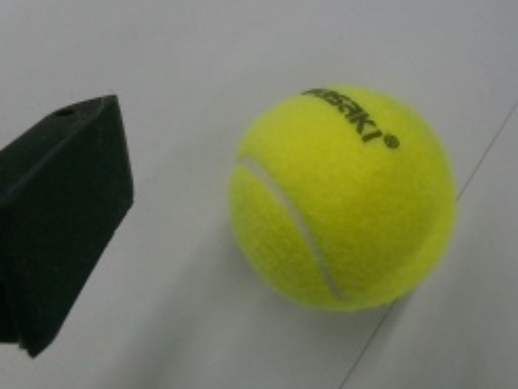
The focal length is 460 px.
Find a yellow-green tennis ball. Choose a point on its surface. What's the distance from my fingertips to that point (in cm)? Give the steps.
Where the fingertips would meet: pixel (329, 136), depth ≈ 10.8 cm
Yellow-green tennis ball: pixel (341, 193), depth ≈ 10.7 cm
Forward = object depth − fingertip depth = 10.7 − 10.8 = -0.1 cm
Right of the fingertips ≈ 0.3 cm
Down from the fingertips ≈ 1.3 cm
Distance = √(forward² + right² + down²) = √((-0.1)² + 0.3² + 1.3²) = 1.3 cm
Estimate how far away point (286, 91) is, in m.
0.18
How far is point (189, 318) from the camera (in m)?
0.15
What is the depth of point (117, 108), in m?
0.09
